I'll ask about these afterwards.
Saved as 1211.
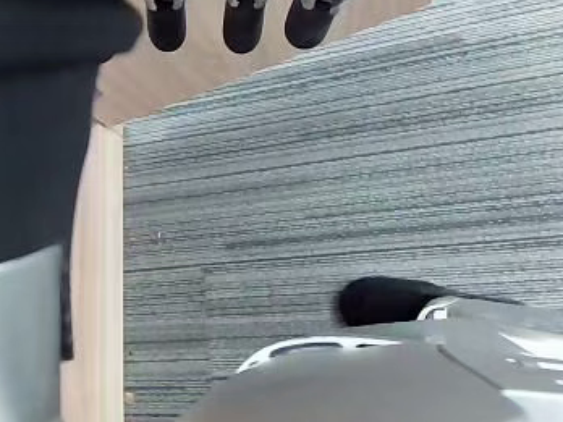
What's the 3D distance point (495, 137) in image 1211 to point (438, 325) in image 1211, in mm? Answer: About 399 mm.
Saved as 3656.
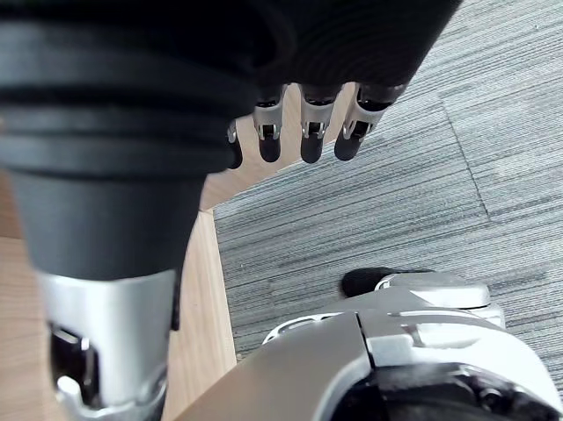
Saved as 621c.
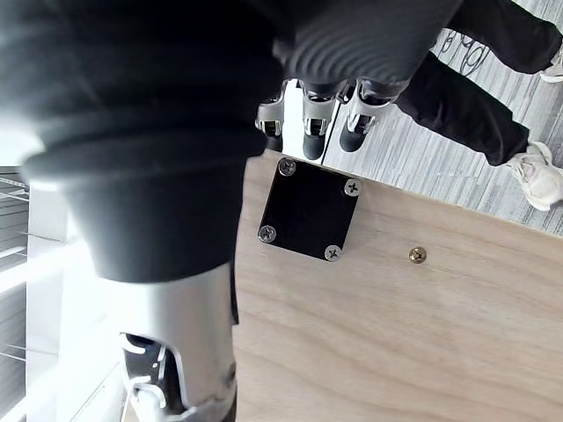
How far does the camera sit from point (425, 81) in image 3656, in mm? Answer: Its depth is about 595 mm.
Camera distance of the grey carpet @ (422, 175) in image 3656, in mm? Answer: Estimated at 560 mm.
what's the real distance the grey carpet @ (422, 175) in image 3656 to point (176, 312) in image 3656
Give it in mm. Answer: It's about 607 mm.
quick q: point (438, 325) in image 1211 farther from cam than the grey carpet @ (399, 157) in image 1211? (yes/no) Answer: No
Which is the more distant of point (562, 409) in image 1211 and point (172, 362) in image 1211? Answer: Point (172, 362) in image 1211, I'd say.
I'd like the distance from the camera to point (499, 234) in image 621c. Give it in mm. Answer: Close to 176 mm.
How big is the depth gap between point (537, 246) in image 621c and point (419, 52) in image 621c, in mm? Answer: Around 100 mm, I think.
